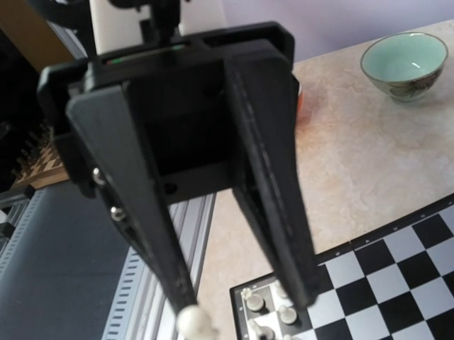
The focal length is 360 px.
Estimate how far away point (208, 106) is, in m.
0.127
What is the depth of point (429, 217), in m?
0.336
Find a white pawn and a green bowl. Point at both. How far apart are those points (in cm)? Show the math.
White pawn: at (254, 301), depth ~ 35.5 cm
Green bowl: at (404, 63), depth ~ 48.1 cm
Offset across the image ~ 37.0 cm
Depth offset = 48.1 - 35.5 = 12.6 cm
Total distance = sqrt(offset across the image**2 + depth offset**2) = sqrt(37.0**2 + 12.6**2) = 39.1 cm
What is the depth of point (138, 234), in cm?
9.5
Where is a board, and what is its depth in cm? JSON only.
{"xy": [386, 290], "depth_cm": 31.0}
